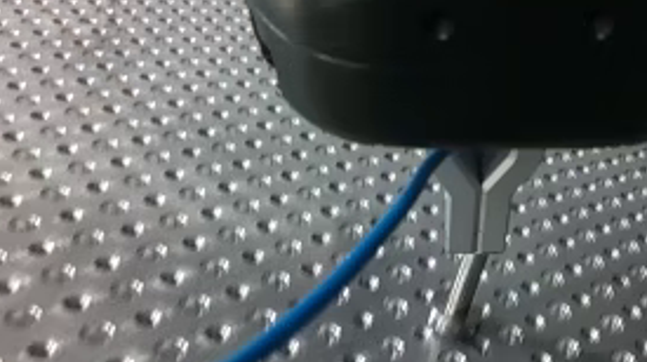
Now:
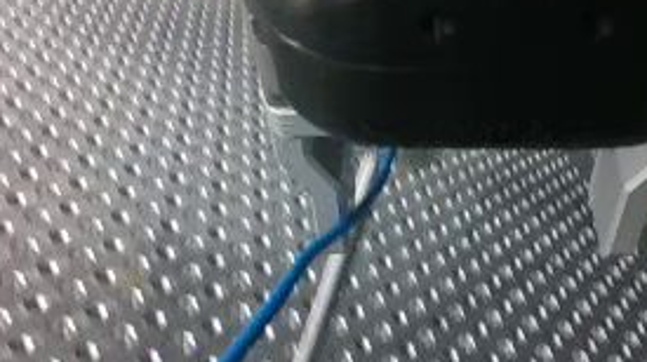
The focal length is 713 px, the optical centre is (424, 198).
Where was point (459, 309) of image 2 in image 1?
[644, 270]
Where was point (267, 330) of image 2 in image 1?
[430, 261]
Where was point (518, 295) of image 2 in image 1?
out of view
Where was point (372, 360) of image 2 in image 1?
[540, 302]
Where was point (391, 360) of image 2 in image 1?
[562, 306]
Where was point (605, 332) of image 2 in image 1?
out of view
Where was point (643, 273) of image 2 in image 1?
out of view
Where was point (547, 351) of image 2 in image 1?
out of view
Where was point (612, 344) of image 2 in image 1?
out of view
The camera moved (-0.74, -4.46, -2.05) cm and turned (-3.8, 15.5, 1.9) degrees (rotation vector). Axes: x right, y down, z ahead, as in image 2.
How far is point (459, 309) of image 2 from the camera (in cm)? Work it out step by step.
Match in image 1: (644, 270)
Lens distortion: small
With the camera's turn undone = (644, 270) rotated by (3.8, -15.5, -1.9) degrees = (445, 216)
Disparity in y = 216 - 309 = -93 px
Pixels from centre = 216 - 198 = 18 px
Depth = (focal length * move down - pixels from centre * move ahead) / disparity = (713 * (-4.46) - 18 * (-2.05)) / (-93) = (-3179.98 - (-36.9)) / (-93) = -3143.08 / (-93) = 33.8 cm
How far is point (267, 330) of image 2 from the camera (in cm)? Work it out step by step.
Match in image 1: (430, 261)
Lens distortion: small
With the camera's turn undone = (430, 261) rotated by (3.8, -15.5, -1.9) degrees = (234, 218)
Disparity in y = 218 - 330 = -112 px
Pixels from centre = 218 - 198 = 20 px
Depth = (focal length * move down - pixels from centre * move ahead) / disparity = (713 * (-4.46) - 20 * (-2.05)) / (-112) = (-3179.98 - (-41)) / (-112) = -3138.98 / (-112) = 28.0 cm
